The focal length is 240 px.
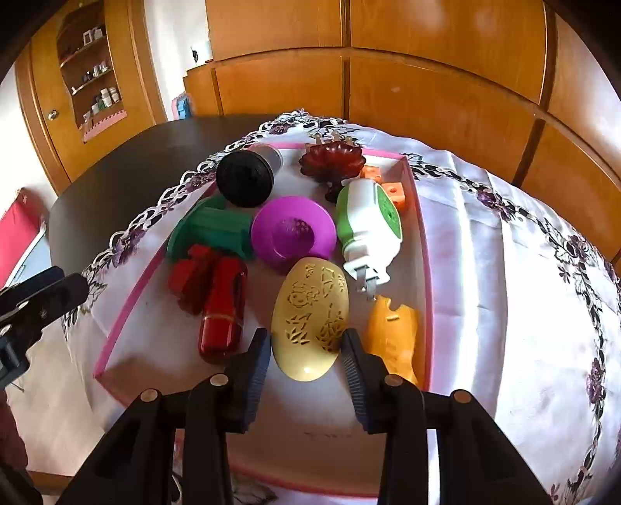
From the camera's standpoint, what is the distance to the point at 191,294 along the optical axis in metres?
0.144

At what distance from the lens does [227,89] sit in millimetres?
492

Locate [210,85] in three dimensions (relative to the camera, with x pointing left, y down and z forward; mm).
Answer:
(279, -547, 501)

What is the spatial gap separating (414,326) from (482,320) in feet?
0.272

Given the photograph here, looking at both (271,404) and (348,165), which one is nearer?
(271,404)

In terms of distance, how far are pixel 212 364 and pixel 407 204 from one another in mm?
197

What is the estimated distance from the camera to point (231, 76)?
1.482 feet

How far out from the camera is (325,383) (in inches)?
5.05

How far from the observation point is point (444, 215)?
0.220 metres

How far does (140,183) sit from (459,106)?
0.581m

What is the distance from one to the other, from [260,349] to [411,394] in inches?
2.59

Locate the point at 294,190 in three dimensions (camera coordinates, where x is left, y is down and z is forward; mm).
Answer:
(12, -85, 241)

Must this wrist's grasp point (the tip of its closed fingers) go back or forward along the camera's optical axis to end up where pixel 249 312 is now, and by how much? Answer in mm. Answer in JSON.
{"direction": "forward", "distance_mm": 29}

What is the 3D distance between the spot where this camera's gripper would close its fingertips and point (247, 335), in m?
0.044

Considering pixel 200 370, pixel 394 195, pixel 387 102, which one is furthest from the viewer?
pixel 387 102

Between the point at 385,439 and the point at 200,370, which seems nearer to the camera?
the point at 385,439

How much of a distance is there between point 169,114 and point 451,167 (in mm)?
1964

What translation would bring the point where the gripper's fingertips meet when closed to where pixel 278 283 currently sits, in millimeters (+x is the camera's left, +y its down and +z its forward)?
(20, -28, 43)

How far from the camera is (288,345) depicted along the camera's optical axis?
11.7cm

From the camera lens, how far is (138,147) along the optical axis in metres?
0.494

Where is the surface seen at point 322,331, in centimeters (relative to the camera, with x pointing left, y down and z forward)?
(-0.9, 3.1, 11.9)

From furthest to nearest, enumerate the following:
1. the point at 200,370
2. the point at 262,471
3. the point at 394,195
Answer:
the point at 394,195, the point at 200,370, the point at 262,471

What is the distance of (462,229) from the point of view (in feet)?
0.679

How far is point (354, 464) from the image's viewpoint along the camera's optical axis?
9.6 cm

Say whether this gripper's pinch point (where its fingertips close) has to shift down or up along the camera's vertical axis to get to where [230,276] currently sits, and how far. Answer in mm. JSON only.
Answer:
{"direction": "up", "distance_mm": 33}

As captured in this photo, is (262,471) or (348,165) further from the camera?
(348,165)

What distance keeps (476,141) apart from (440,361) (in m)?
0.421
